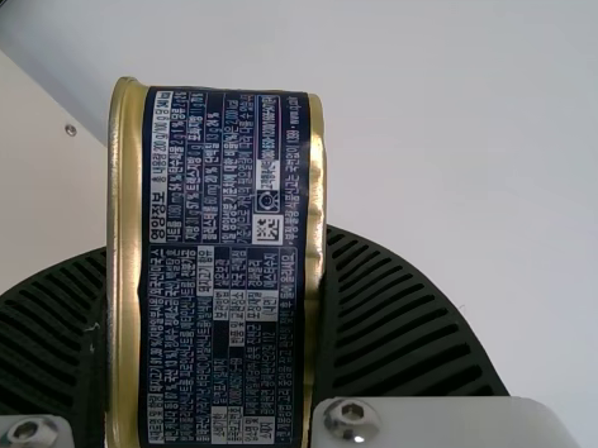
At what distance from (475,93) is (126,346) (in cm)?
53.4

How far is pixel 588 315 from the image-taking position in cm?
73.9

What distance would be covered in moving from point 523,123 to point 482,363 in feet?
1.826

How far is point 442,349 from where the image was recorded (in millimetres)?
90

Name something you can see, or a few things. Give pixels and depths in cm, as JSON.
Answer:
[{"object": "can", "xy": [224, 353], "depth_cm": 10.5}]

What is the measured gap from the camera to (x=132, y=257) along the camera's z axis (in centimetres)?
10.1

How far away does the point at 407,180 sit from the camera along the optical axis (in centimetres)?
64.3

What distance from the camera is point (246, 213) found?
10.5 cm

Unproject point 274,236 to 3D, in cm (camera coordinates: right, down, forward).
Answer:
(-0.5, 0.3, 10.6)

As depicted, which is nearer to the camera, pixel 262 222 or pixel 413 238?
pixel 262 222

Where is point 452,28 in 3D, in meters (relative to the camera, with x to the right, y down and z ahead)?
(0.154, -0.197, 0.510)

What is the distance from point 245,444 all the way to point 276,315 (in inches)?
1.18

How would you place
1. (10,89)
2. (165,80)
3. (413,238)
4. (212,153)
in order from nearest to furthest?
1. (212,153)
2. (10,89)
3. (165,80)
4. (413,238)

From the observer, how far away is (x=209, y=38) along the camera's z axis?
525mm

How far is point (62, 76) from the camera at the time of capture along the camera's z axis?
1.840 feet

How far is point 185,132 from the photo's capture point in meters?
0.104

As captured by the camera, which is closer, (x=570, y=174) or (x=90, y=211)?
(x=90, y=211)
